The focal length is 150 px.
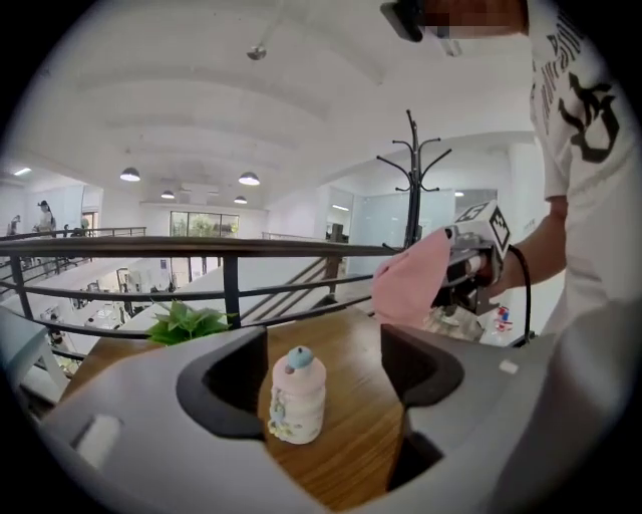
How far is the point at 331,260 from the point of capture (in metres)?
2.695

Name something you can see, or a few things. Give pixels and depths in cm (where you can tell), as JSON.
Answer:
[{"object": "cloth", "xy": [412, 280], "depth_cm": 13.9}, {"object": "container", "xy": [297, 395]}, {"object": "black metal railing", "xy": [231, 275], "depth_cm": 55.6}]

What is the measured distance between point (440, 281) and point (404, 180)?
4.008 meters

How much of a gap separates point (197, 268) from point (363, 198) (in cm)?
730.5

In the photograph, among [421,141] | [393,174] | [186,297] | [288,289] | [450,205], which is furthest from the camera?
[393,174]

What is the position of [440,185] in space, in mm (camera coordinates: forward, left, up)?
(2566, -2469, 1481)

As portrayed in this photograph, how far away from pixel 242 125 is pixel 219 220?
423.6 centimetres

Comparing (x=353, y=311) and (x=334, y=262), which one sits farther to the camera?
(x=334, y=262)

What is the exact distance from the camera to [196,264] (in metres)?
5.526

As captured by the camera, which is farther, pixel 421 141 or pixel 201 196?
pixel 201 196

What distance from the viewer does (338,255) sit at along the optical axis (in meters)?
0.886

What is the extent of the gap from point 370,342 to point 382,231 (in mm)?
3819

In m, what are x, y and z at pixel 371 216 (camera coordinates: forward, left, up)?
(4.162, -1.362, 1.113)

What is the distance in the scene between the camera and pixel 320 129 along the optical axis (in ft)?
9.392

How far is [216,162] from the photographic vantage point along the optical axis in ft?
13.149

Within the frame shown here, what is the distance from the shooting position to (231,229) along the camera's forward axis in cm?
603.6

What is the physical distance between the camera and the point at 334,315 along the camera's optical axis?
2.015 feet

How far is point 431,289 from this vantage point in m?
0.132
